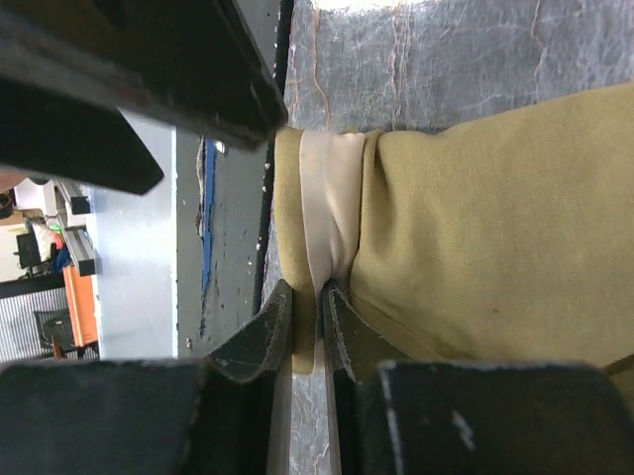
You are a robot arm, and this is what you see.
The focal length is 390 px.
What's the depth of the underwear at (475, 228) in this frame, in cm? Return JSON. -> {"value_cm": 9.8}
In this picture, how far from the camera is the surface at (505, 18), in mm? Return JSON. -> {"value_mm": 94}
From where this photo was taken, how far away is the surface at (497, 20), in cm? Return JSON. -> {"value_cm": 9.6}
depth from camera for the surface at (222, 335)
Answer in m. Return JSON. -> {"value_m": 0.263}
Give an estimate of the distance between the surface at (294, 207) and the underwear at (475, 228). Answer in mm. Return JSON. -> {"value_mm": 56}
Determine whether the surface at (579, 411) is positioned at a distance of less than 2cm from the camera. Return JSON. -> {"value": false}
